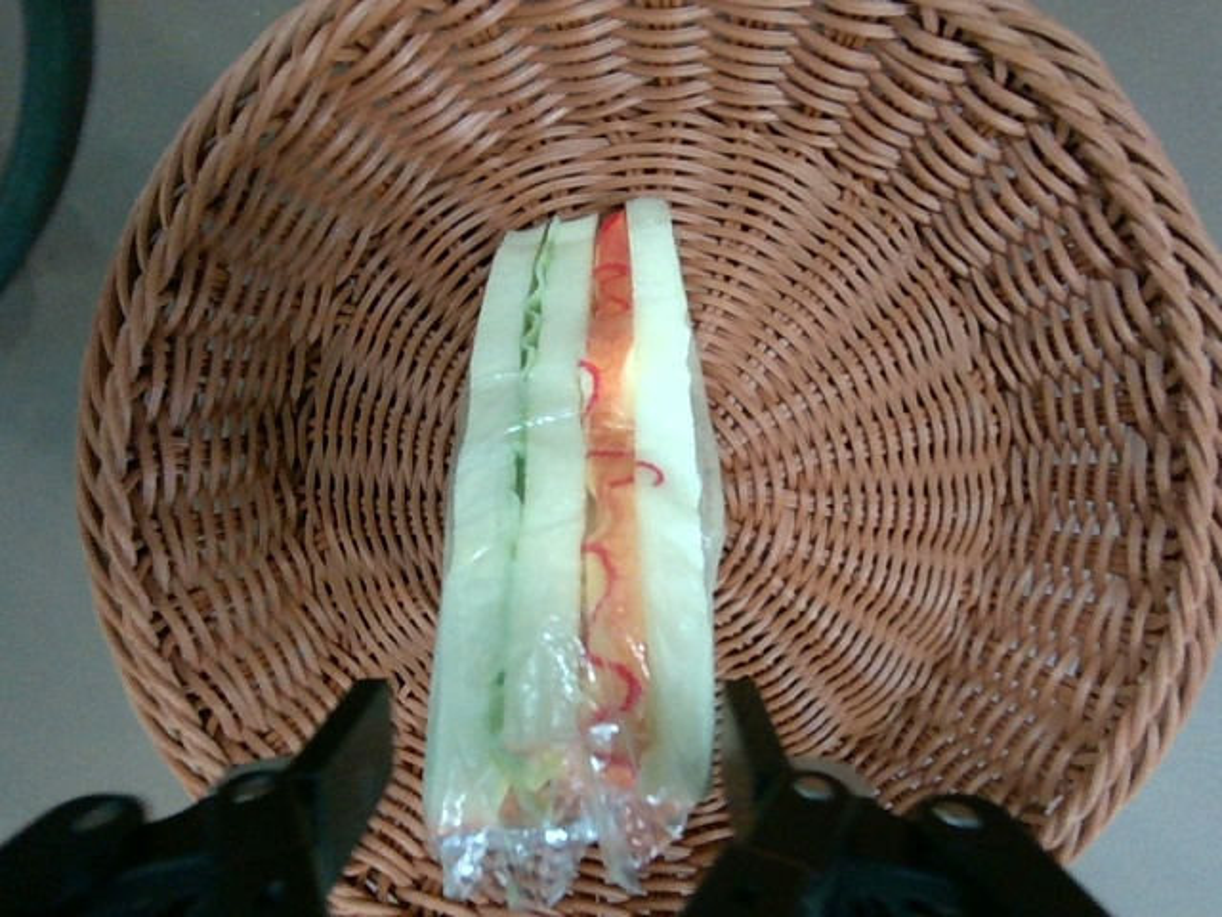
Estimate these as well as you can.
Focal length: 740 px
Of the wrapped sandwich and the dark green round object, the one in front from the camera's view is the wrapped sandwich.
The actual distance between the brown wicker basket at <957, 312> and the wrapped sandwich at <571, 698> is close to 6.6 inches.
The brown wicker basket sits 8.6 inches from the camera.
